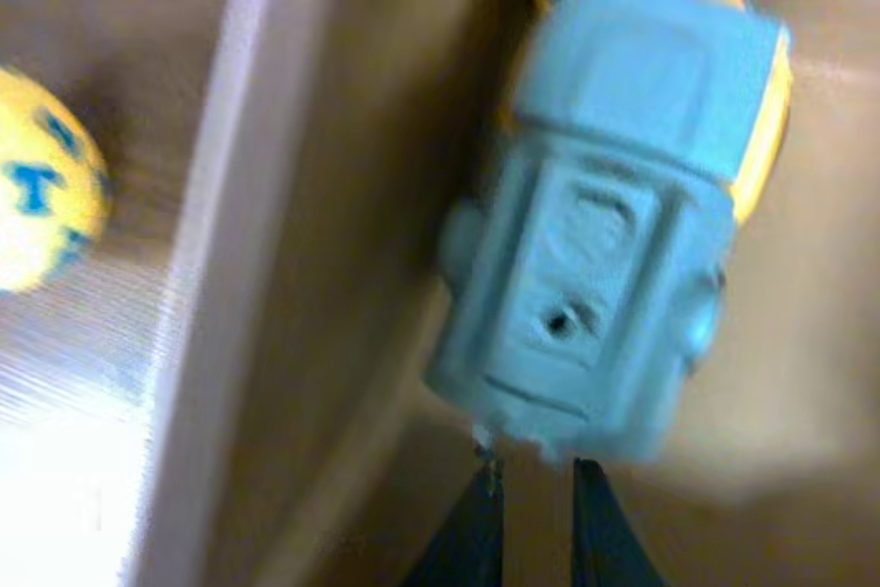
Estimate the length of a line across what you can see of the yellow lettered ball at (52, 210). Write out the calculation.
True span ≈ 5.0 cm
Endpoints: (52, 95), (52, 276)
Apparent span = 276 − 95 = 181 px
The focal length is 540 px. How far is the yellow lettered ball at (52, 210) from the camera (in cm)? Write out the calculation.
Depth = focal length × true span ÷ apparent span = 540 × 5.0 ÷ 181 = 14.9 cm
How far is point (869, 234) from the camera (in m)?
0.148
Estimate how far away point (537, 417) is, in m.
0.088
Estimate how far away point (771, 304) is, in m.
0.149
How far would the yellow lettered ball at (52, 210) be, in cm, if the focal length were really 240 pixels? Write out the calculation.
Depth = focal length × true span ÷ apparent span = 240 × 5.0 ÷ 181 = 6.6 cm
